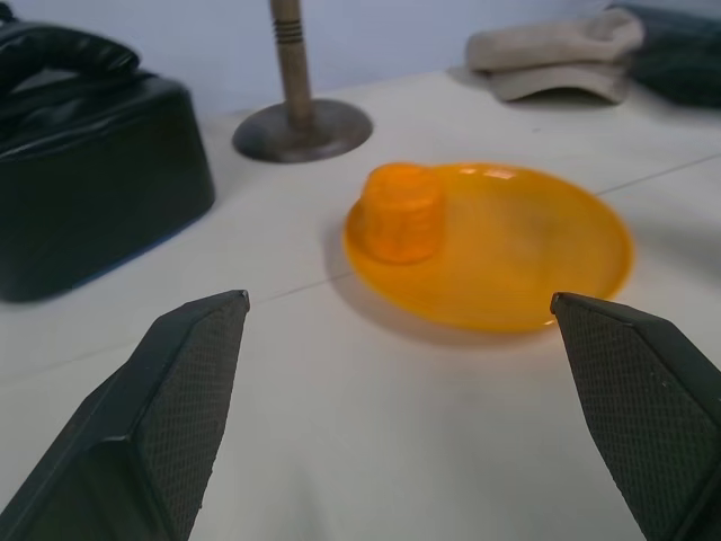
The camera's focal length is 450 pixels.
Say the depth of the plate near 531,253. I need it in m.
0.308
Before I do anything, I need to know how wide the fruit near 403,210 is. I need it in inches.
2.2
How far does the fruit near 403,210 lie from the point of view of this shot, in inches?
11.2
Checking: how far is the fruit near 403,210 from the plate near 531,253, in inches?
3.8
